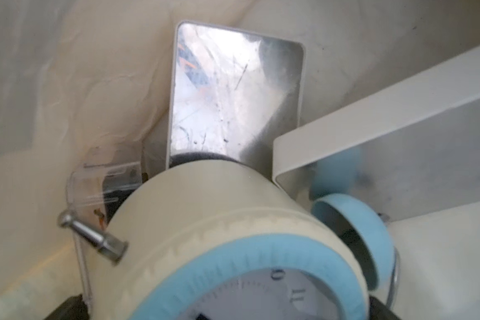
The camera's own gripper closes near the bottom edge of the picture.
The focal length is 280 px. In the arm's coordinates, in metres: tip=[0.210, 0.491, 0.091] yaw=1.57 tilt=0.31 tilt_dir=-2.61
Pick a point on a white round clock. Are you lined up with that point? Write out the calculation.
White round clock: pixel (230, 310)
Going straight down, the gripper lands at: (223, 313)
Offset right in the picture ≈ 0.005 m
Offset up in the picture ≈ 0.012 m
Picture right, in the arm's axes = (cos(yaw), sin(yaw)) = (cos(1.57), sin(1.57)) = (0.001, 1.000)
Picture up, in the arm's axes = (-sin(yaw), cos(yaw)) = (-1.000, 0.001)
Move = offset right · picture right + offset up · picture up = 0.005 · (0.001, 1.000) + 0.012 · (-1.000, 0.001) = (-0.012, 0.005) m
Target = tip + move = (0.210, 0.491) + (-0.012, 0.005) = (0.198, 0.496) m
Distance to move = √((-0.012)² + 0.005²) = 0.013 m
Lined up (within 0.02 m)? 0.013 < 0.02, so yes
